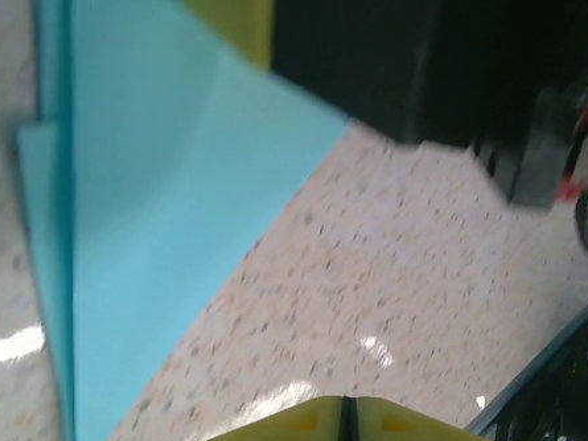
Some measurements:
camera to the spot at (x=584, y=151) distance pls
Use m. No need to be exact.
0.09m
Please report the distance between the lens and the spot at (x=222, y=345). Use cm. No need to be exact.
17cm
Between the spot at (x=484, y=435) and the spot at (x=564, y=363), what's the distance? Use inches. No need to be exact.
5in
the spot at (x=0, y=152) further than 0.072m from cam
yes
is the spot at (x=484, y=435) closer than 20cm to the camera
no
